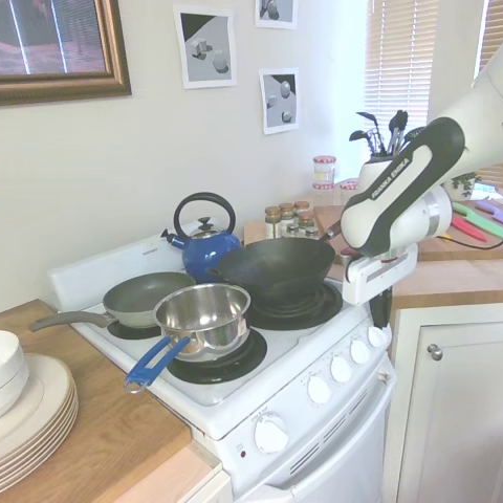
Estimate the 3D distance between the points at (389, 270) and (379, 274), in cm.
2.7
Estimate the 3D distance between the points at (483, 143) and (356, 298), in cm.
35.5
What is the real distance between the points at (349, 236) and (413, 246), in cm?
23.8
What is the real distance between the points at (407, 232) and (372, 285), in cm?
17.4
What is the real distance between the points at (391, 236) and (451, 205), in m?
0.118
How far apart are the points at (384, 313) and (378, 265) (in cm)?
12.3
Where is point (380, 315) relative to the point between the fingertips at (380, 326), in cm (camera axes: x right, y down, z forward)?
-0.9, -2.6, -2.7
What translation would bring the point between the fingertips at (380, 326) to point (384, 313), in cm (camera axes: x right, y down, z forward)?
-0.2, -3.0, -2.5
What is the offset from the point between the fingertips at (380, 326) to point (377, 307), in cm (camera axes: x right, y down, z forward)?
-1.8, -4.4, -3.3
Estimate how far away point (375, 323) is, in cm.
85.0
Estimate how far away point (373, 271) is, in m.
0.762
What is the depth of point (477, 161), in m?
0.480
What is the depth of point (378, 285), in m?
0.778
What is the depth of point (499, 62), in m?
0.433
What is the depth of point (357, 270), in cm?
73.5
